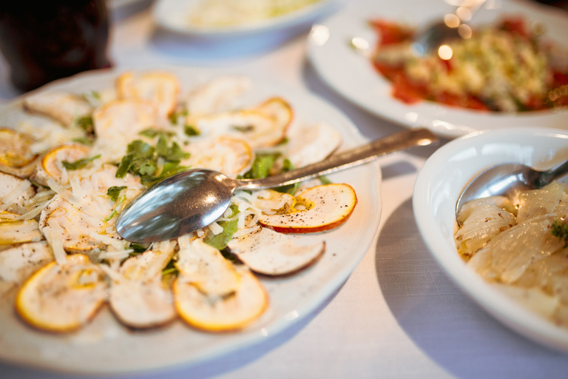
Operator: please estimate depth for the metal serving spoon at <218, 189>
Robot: Depth: 244 mm.
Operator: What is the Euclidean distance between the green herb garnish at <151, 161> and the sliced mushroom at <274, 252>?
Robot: Roughly 108 mm in a straight line.
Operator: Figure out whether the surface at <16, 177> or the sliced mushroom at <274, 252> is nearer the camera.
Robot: The sliced mushroom at <274, 252> sits closer.
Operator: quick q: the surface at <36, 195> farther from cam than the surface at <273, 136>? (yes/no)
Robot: No.
